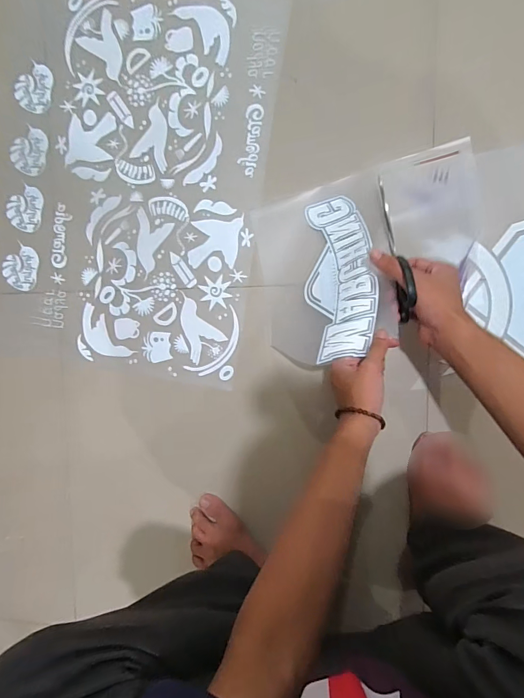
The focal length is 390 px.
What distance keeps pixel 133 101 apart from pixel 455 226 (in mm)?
526

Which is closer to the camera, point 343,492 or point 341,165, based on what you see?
point 343,492

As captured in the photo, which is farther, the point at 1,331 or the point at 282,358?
the point at 1,331

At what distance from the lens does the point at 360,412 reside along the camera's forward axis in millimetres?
437

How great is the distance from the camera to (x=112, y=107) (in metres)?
0.631

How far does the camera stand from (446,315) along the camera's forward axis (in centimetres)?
43.1

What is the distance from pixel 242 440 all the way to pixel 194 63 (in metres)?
0.586

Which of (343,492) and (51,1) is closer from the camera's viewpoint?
(343,492)

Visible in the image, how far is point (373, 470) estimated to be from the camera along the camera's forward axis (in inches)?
22.95

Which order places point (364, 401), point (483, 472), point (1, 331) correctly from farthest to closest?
point (1, 331)
point (483, 472)
point (364, 401)

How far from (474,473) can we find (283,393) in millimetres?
305

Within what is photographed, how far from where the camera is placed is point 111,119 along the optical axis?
63.3 cm

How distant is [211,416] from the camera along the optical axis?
630 mm

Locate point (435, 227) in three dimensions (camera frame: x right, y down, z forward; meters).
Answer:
(0.248, -0.172, 0.555)

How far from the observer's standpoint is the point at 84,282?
0.648m

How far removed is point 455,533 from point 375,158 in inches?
21.89

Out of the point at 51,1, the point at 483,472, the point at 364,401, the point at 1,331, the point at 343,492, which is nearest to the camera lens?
the point at 343,492

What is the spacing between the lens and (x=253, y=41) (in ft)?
1.957

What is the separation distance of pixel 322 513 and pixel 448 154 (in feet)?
1.643

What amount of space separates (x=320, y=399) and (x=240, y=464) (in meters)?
0.169

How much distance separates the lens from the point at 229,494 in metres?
0.623

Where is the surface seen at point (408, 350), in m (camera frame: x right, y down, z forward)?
(0.219, 0.003, 0.574)

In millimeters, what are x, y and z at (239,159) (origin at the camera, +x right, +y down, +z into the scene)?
(-34, -289, 607)
